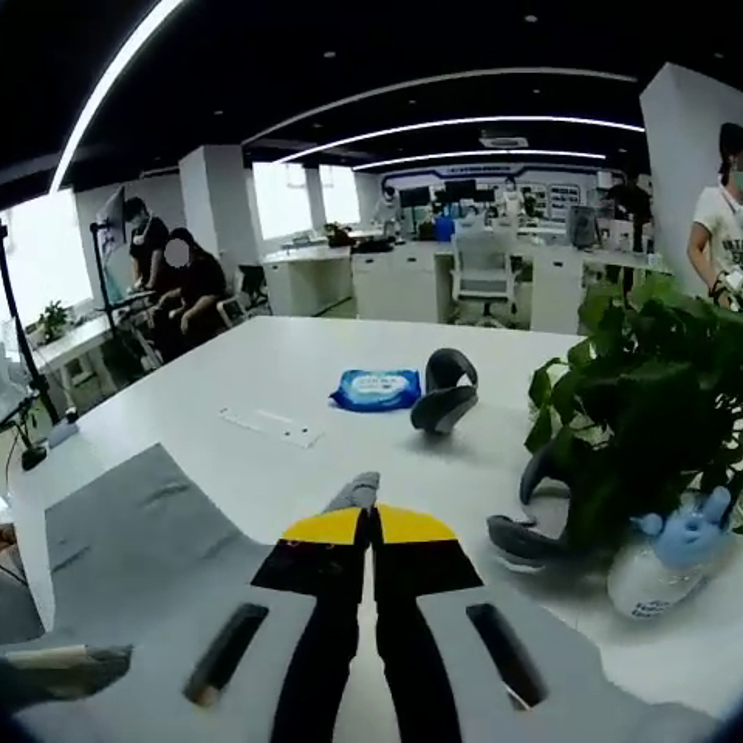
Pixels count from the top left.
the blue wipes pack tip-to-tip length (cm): 17
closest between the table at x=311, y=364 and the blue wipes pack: blue wipes pack
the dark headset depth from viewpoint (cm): 46
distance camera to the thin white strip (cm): 63
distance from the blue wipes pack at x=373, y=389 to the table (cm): 26
